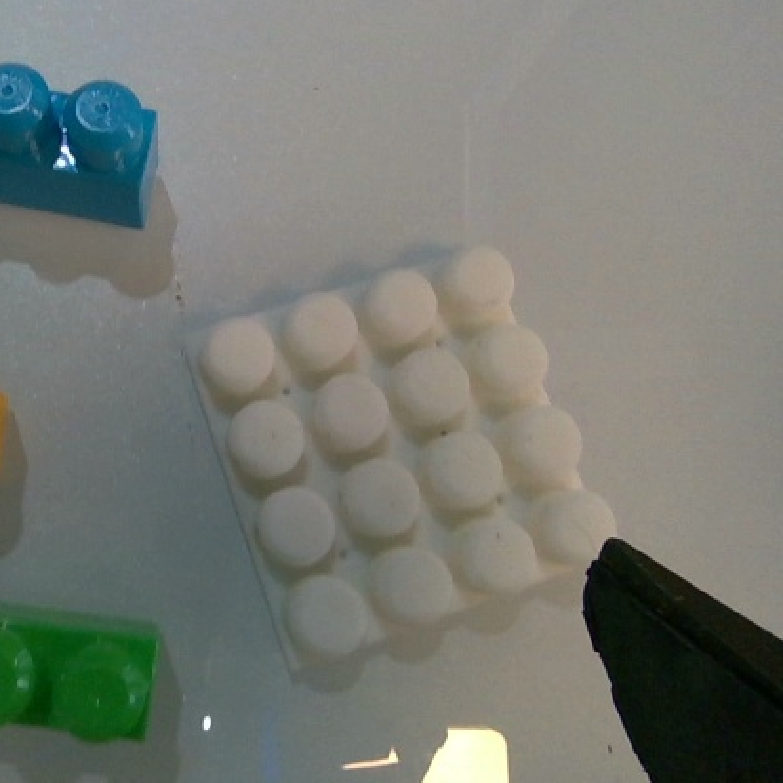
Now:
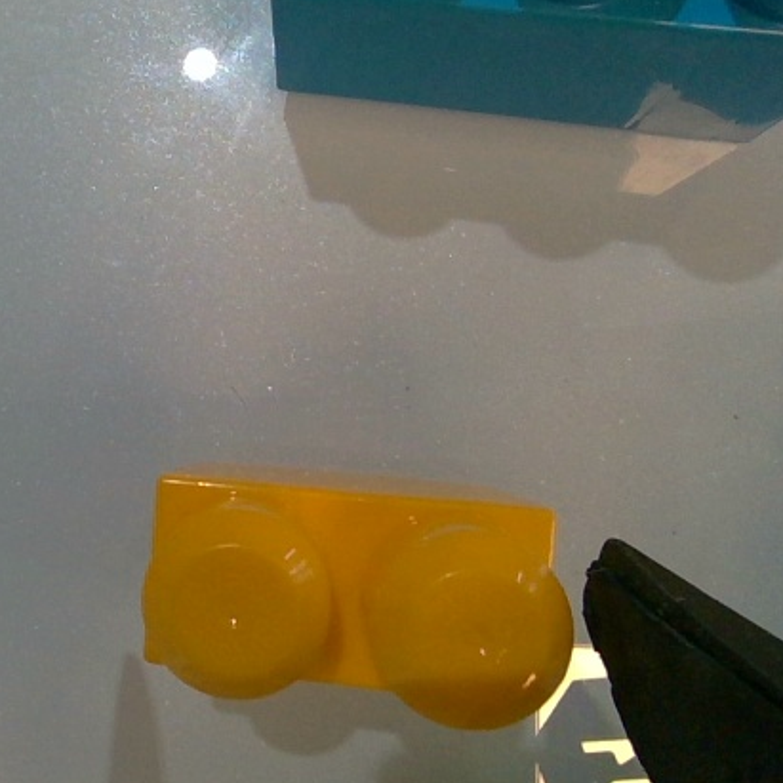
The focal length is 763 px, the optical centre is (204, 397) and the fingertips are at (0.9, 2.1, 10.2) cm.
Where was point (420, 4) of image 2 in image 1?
out of view
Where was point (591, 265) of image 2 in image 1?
[74, 288]
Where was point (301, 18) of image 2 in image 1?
out of view
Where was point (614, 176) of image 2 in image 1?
[83, 240]
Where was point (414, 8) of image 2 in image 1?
out of view
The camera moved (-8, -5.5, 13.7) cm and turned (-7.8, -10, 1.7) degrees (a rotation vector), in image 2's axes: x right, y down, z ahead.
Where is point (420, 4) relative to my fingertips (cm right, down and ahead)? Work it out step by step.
In image 1: out of view, so can't triangulate
Estimated depth ≈ 11.9 cm
Right of the camera = (x - centre x) · depth / focal length = (420 - 204) · 11.9 / 763 = 3.4 cm
Down from the camera = (y - centre y) · depth / focal length = (4 - 397) · 11.9 / 763 = -6.1 cm
Offset = (right, down, depth) - fingertips = (3.4, -6.1, 11.9) - (0.9, 2.1, 10.2) = (2.5, -8.2, 1.7) cm
Would the fingertips close on that exact spot? no
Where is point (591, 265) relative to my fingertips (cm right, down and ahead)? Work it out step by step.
In image 1: (74, 288)
Lens distortion: small
Without the rotation = (74, 288) rotated by (7.8, 10, -1.7) degrees = (202, 183)
Parallax in x = 202 - 591 = -389 px
Pixels from centre = 202 - 204 = -2 px
Depth = (focal length · move right - pixels from centre · move ahead) / parallax = (763 · (-8) - (-2) · 13.7) / (-389) = (-6104 - (-27.4)) / (-389) = -6076.6 / (-389) = 15.6 cm
Right of the camera = (x - centre x) · depth / focal length = (591 - 204) · 15.6 / 763 = 7.9 cm
Down from the camera = (y - centre y) · depth / focal length = (265 - 397) · 15.6 / 763 = -2.7 cm
Offset = (right, down, depth) - fingertips = (7.9, -2.7, 15.6) - (0.9, 2.1, 10.2) = (7.0, -4.8, 5.4) cm
Would the fingertips close on that exact spot? no
